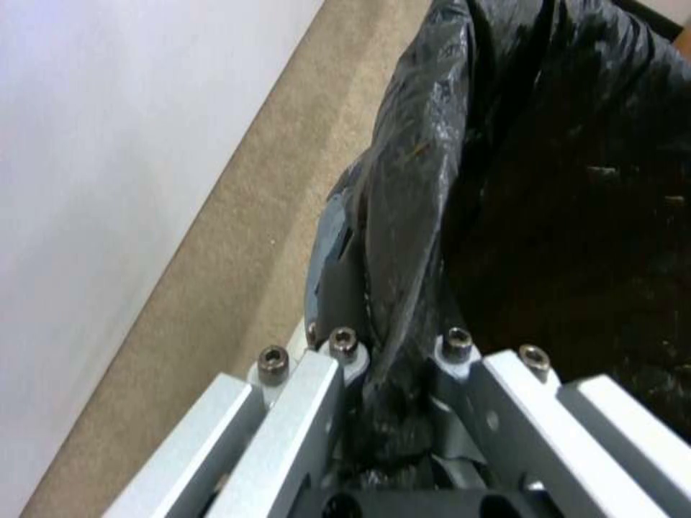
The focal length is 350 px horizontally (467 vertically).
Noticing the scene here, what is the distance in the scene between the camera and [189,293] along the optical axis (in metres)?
0.523

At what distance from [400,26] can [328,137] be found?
1.288 ft

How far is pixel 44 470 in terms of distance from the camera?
40.9cm

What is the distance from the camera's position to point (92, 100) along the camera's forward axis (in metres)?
0.307

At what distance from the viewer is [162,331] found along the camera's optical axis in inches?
19.48

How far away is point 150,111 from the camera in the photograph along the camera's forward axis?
38.9 cm

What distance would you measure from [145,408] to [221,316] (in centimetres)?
13.0

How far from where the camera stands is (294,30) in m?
0.744

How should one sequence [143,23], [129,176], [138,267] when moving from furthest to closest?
1. [138,267]
2. [129,176]
3. [143,23]

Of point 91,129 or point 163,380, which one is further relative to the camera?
point 163,380

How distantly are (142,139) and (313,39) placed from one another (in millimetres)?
536

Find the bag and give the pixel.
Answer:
(432, 216)

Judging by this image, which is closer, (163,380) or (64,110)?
(64,110)

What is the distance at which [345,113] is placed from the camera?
744 millimetres

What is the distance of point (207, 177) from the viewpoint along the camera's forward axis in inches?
22.48

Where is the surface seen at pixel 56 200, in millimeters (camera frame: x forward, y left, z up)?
(308, 254, 38)

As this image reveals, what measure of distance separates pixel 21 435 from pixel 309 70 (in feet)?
2.158

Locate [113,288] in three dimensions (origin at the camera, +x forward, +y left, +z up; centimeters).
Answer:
(42.5, 28.0, -2.8)
